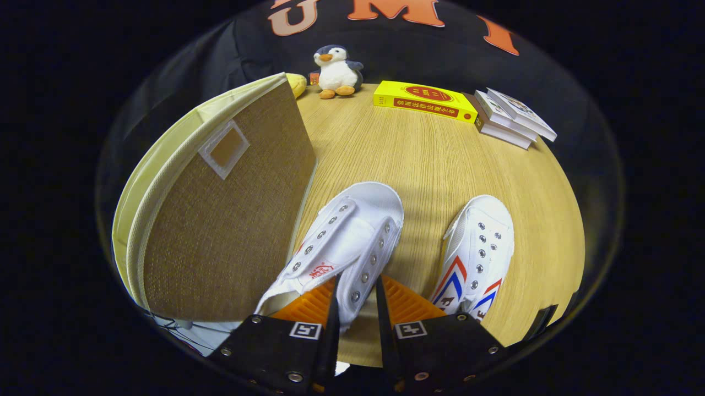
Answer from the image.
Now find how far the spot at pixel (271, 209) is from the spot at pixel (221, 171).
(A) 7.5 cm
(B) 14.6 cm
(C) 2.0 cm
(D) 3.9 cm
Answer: A
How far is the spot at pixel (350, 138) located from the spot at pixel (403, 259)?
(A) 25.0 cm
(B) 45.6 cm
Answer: A
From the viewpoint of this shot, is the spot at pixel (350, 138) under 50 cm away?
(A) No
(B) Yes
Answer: B
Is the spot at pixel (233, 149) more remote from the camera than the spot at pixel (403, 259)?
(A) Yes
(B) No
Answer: B
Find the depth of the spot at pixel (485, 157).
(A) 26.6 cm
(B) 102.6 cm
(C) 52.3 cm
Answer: A
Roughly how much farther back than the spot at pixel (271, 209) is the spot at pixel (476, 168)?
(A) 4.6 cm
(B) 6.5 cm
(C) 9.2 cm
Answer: C
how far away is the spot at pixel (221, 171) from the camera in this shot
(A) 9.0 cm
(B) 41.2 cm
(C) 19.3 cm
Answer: A
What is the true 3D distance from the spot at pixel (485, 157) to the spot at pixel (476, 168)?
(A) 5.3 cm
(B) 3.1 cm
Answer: A
